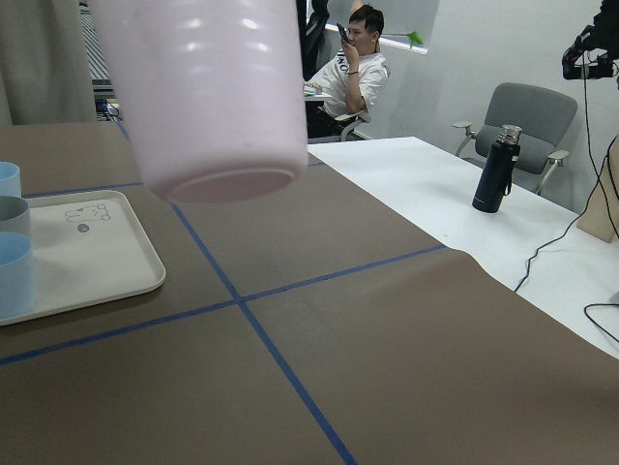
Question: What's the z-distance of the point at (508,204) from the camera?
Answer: 50.3 in

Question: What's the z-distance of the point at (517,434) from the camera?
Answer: 18.3 in

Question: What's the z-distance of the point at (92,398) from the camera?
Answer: 17.4 in

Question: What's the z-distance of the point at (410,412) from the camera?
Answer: 18.7 in

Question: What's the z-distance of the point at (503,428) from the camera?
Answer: 18.5 in

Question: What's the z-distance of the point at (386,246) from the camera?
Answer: 30.6 in

